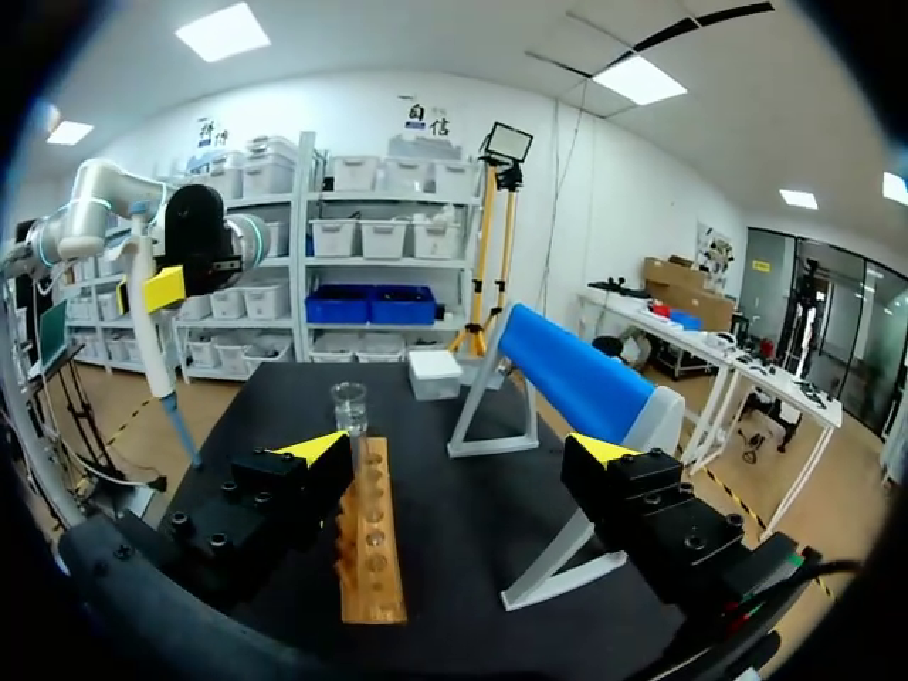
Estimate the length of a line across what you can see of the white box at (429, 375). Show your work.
True span ~ 11.3 cm
Endpoints: (409, 375), (460, 375)
Span in the image = 460 - 409 = 51 px
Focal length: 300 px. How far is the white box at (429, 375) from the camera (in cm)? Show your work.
Depth = focal length * true span / span in the image = 300 * 11.3 / 51 = 66.5 cm
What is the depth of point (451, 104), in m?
1.992
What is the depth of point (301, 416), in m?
0.531
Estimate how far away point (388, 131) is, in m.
1.967
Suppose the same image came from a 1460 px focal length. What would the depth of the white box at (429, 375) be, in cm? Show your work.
Depth = focal length * true span / span in the image = 1460 * 11.3 / 51 = 323.5 cm
